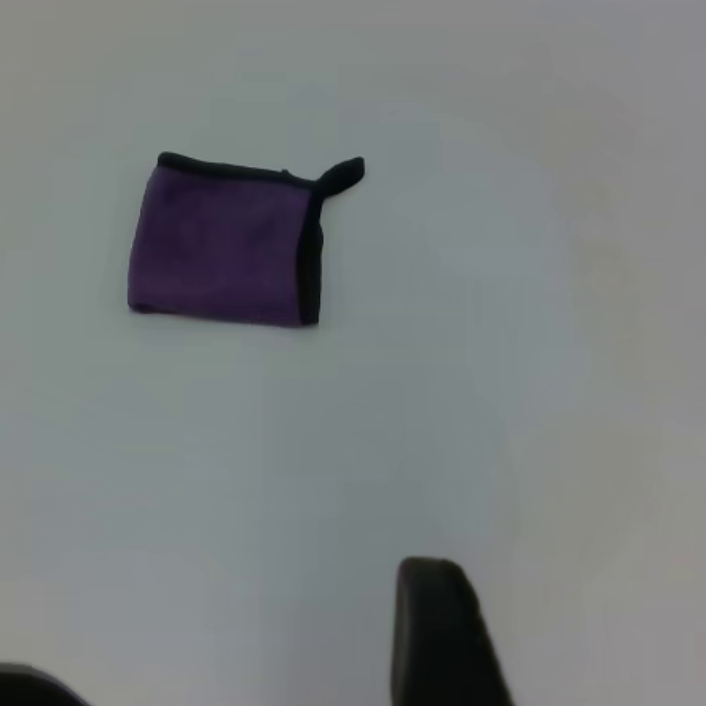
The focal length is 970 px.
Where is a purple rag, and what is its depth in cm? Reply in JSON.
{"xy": [227, 241], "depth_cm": 58.9}
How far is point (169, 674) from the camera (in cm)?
46.4
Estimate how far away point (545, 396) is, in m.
0.546
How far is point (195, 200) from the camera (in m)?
0.606
